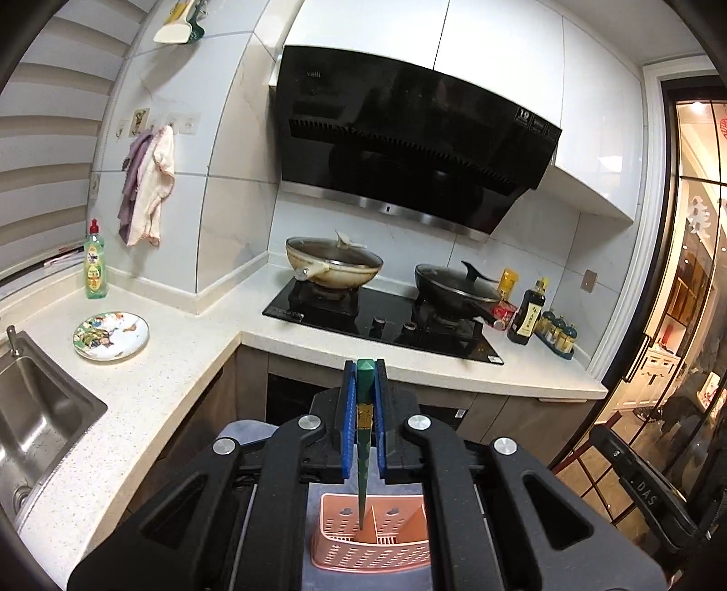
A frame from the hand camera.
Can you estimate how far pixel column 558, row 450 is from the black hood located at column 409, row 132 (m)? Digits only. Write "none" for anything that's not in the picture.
1.382

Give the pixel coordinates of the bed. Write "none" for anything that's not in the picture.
none

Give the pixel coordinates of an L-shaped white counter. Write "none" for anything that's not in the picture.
column 150, row 396

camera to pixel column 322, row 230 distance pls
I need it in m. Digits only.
1.159

